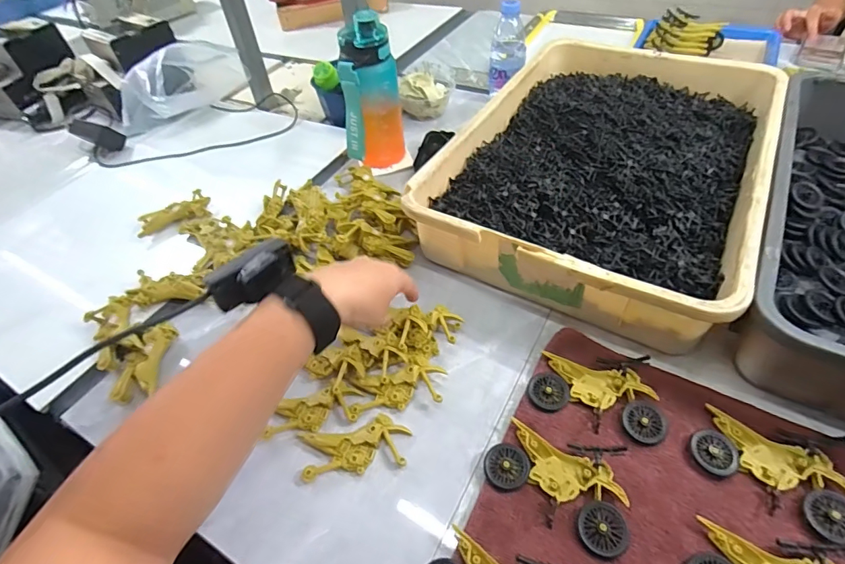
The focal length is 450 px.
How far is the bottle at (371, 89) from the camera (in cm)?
66.8
